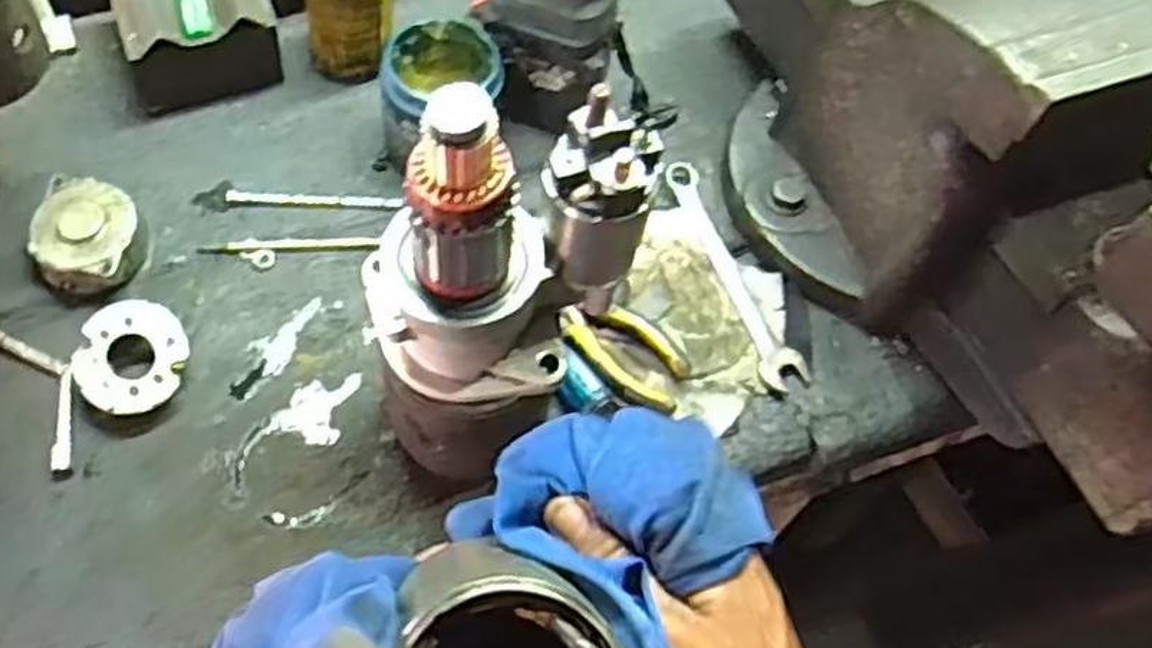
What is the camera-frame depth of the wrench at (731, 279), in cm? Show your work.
Edges: (667, 168), (790, 380)
Actual size across the view ≈ 18.8 cm
Apparent size = √((790 - 667)² + (380 - 168)²) = 245 px
Focal length ≈ 930 px
Distance from the camera = focal length · actual size / apparent size = 930 · 18.8 / 245 = 71.4 cm
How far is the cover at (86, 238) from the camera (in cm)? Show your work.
Edges: (86, 177), (86, 301)
Actual size across the view ≈ 9.3 cm
Apparent size = 301 - 177 = 124 px
Distance from the camera = focal length · actual size / apparent size = 930 · 9.3 / 124 = 69.8 cm
